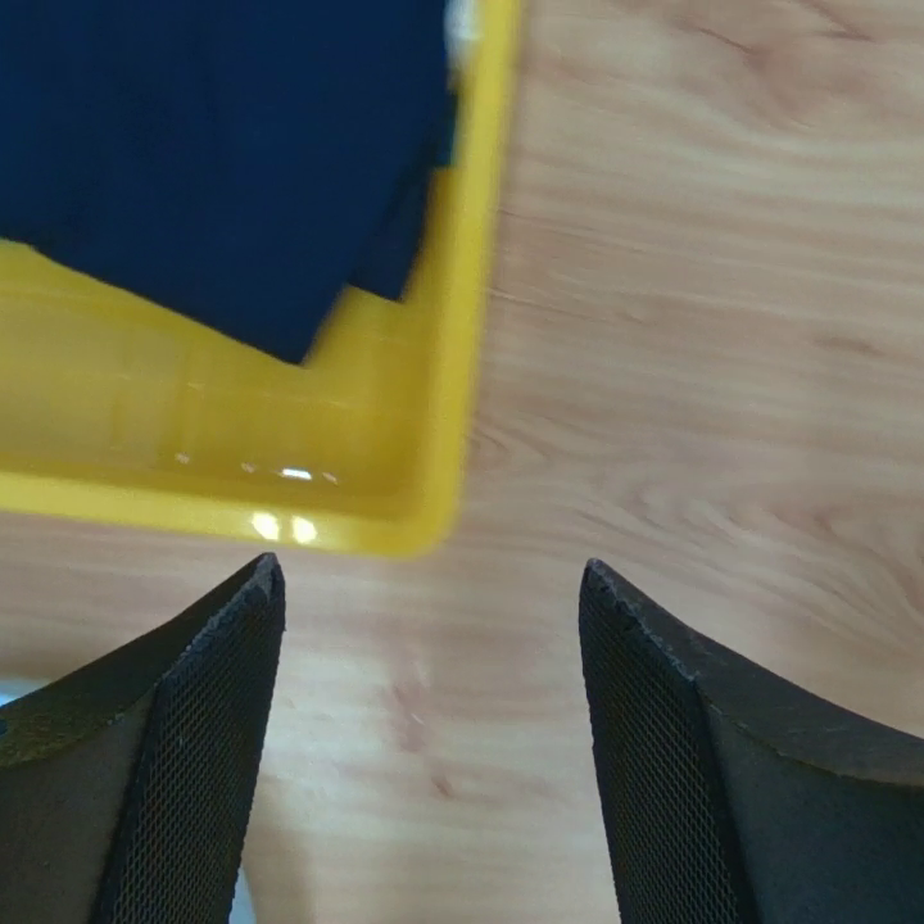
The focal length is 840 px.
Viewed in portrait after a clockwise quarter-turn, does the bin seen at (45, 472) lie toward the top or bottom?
top
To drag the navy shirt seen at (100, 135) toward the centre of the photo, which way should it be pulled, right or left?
right
